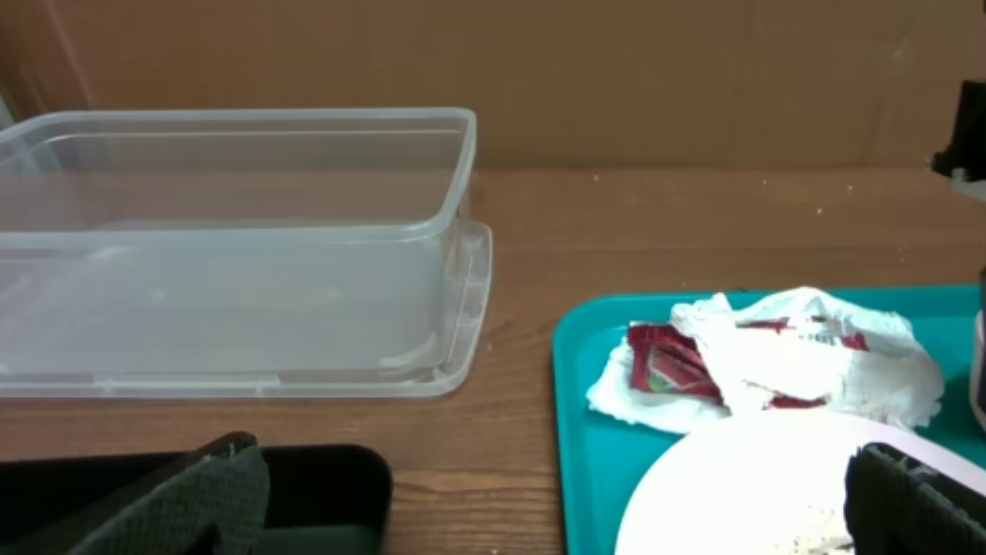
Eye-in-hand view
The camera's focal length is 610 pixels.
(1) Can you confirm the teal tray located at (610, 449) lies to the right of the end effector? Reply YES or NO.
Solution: YES
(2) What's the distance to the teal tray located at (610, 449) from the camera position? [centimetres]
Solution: 30.3 centimetres
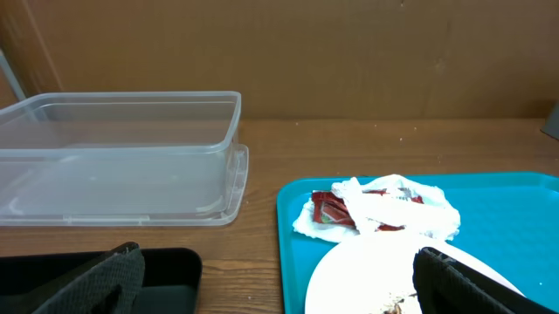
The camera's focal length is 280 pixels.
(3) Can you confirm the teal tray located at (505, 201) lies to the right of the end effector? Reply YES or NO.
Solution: YES
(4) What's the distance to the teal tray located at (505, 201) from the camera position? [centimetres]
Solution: 37.4 centimetres
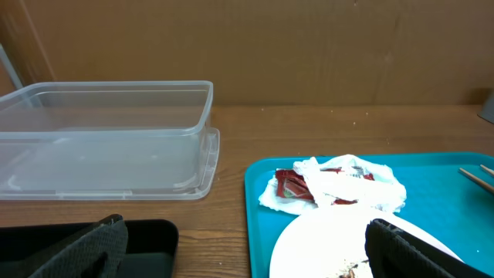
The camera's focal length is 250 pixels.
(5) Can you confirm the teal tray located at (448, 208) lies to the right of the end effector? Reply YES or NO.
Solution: YES
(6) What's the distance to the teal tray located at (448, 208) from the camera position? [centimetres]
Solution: 32.2 centimetres
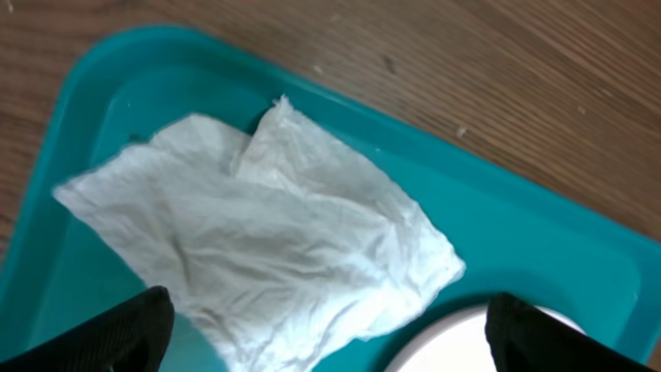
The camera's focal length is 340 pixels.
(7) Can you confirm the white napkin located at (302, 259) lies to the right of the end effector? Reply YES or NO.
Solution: NO
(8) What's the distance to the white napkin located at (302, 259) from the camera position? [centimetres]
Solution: 18.4 centimetres
